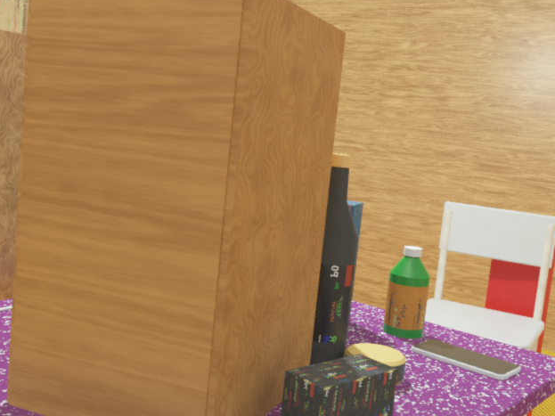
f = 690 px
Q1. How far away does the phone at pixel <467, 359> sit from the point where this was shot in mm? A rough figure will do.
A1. It's roughly 1046 mm from the lens.

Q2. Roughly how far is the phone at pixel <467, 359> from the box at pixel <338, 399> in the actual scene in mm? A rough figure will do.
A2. It comes to 412 mm.

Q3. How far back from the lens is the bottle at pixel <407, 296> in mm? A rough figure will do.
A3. The depth is 1147 mm.

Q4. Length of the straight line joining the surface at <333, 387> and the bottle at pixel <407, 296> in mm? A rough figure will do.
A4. It's about 480 mm.

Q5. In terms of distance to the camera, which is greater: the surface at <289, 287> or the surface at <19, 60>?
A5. The surface at <19, 60> is the more distant one.

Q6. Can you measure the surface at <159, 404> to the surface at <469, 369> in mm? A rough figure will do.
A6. Roughly 528 mm in a straight line.

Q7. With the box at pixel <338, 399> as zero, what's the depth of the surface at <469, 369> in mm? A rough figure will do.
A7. The gap is 313 mm.

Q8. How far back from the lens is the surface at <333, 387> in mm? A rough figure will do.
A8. 696 mm or so.

